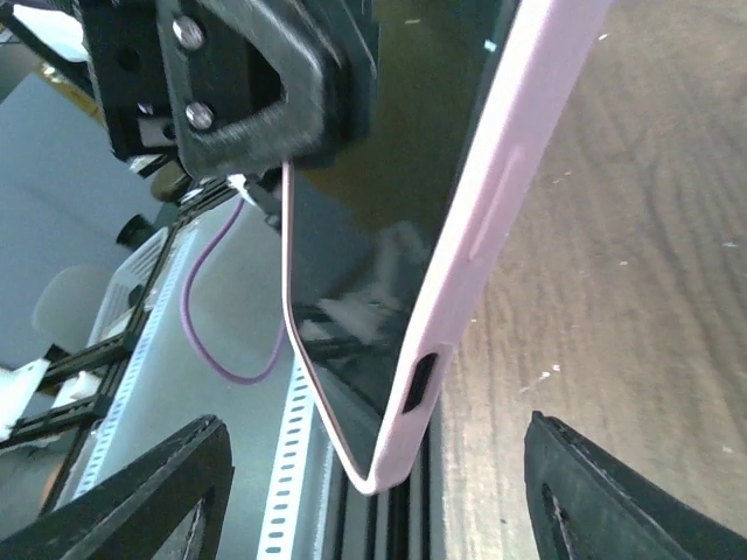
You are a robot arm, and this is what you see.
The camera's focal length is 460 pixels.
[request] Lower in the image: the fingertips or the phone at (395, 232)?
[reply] the fingertips
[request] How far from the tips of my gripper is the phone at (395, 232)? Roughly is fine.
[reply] 0.05 metres
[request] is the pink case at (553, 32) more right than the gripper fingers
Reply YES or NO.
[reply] YES
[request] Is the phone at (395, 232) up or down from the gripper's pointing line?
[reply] up
